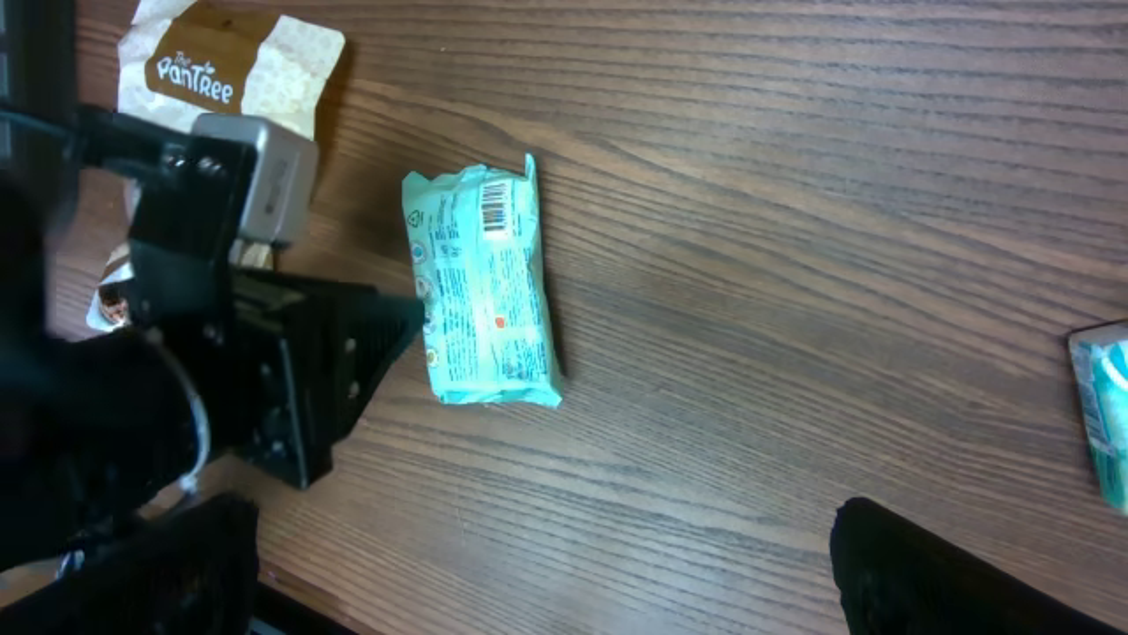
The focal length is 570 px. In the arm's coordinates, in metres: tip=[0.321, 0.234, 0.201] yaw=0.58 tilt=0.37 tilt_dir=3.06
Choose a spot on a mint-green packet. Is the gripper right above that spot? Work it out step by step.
Mint-green packet: pixel (480, 283)
Spot straight below the gripper: (679, 304)
Gap right in the picture ≈ -0.099 m
Gap up in the picture ≈ 0.009 m
Picture right, in the arm's axes = (cos(yaw), sin(yaw)) = (cos(0.58), sin(0.58)) = (0.836, 0.548)
Picture up, in the arm's axes = (-sin(yaw), cos(yaw)) = (-0.548, 0.836)
Move = gap right · picture right + gap up · picture up = -0.099 · (0.836, 0.548) + 0.009 · (-0.548, 0.836) = (-0.088, -0.047) m
New position = tip + move = (0.321, 0.234) + (-0.088, -0.047) = (0.233, 0.187) m
Length of the move = √((-0.088)² + (-0.047)²) = 0.100 m
Lined up (within 0.02 m)? 0.100 ≥ 0.02, so no
